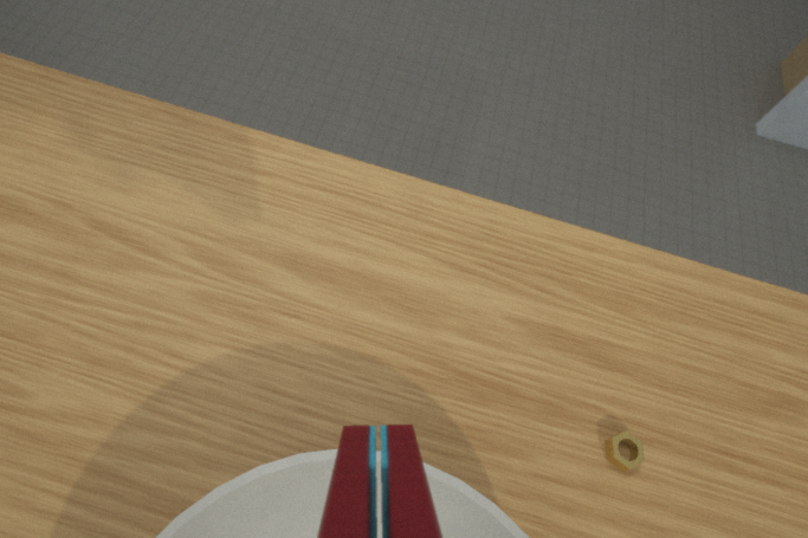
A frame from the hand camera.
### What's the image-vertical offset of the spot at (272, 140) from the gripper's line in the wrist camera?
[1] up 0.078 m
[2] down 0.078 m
1

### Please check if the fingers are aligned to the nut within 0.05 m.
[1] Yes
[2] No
2

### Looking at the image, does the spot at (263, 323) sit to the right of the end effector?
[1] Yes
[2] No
2

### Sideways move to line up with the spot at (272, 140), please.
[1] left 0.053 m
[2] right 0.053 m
1

